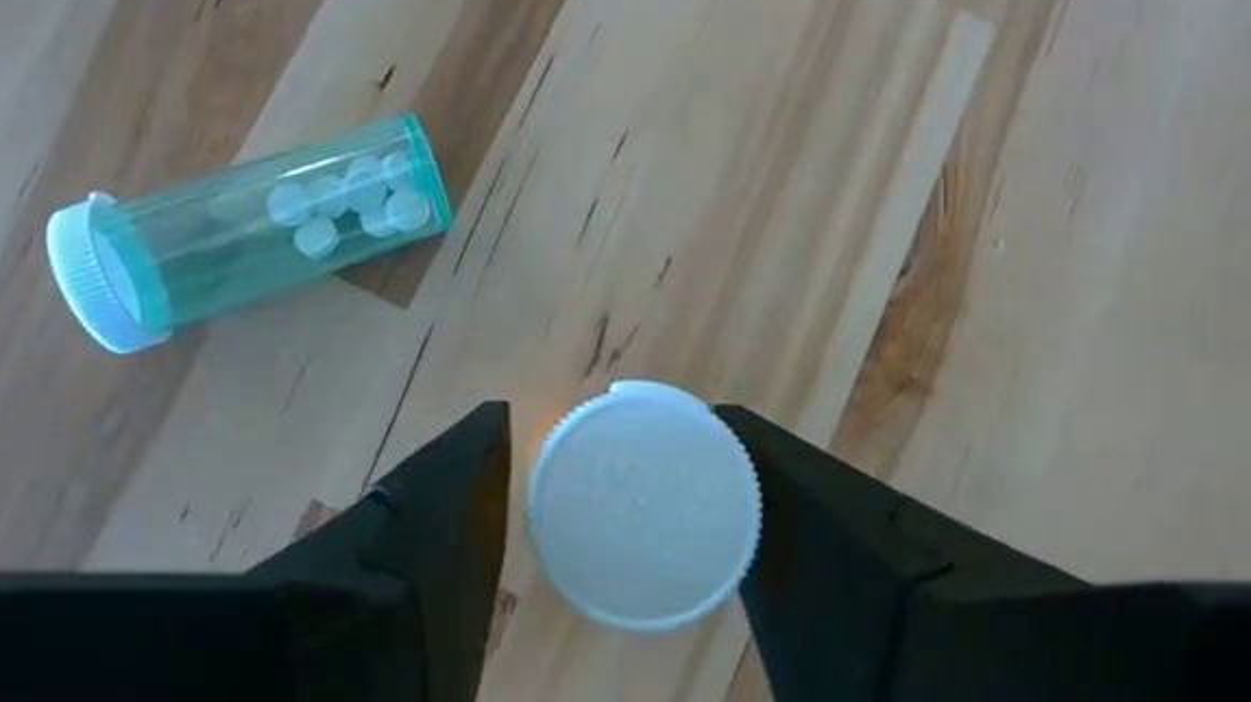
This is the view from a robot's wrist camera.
Sliding the white cap at (641, 504) over to the pale green bottle would move it in the image in this vertical direction: up.
Pushing the white cap at (641, 504) to the pale green bottle moves it, in depth from the camera, farther
The horizontal direction the white cap at (641, 504) must move in the image to reach the pale green bottle is left.
